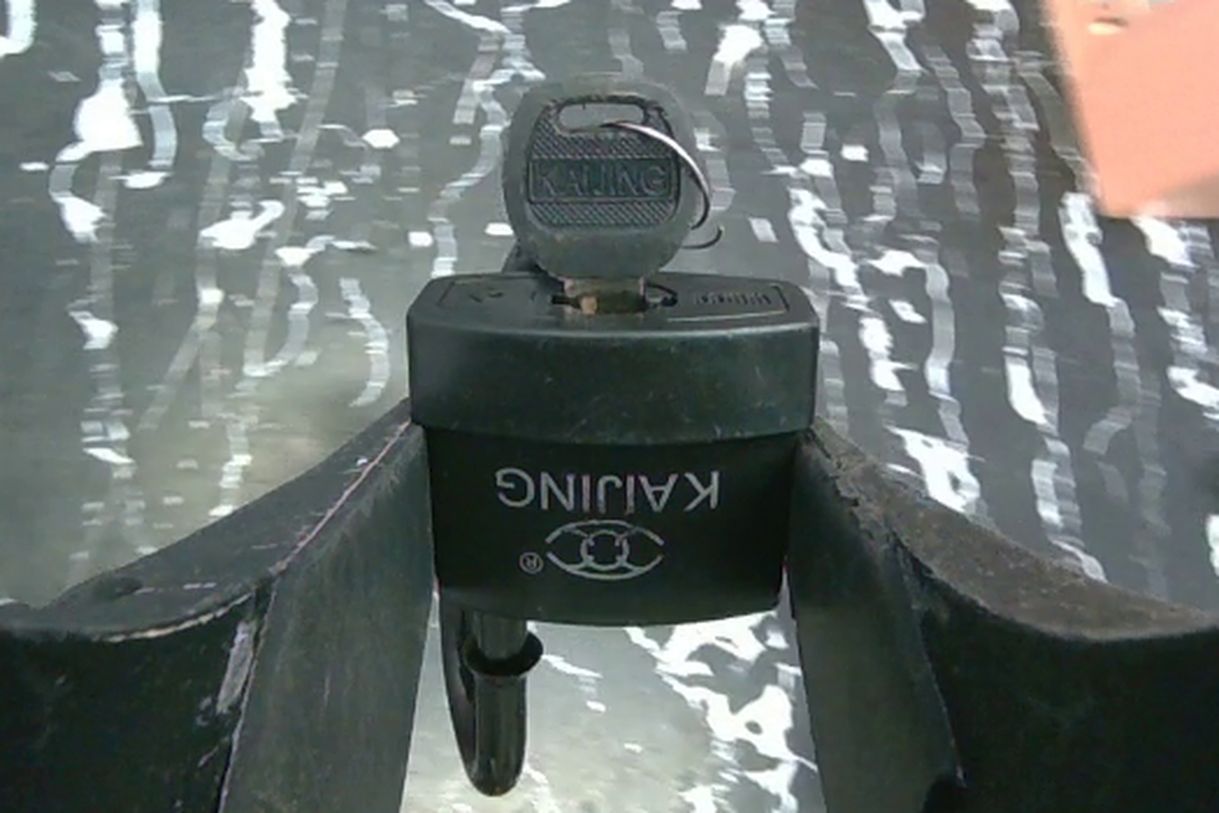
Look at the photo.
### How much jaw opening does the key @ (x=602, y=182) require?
2.7 centimetres

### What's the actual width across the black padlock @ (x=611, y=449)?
5.1 centimetres

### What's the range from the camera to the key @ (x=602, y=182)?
12.1 centimetres

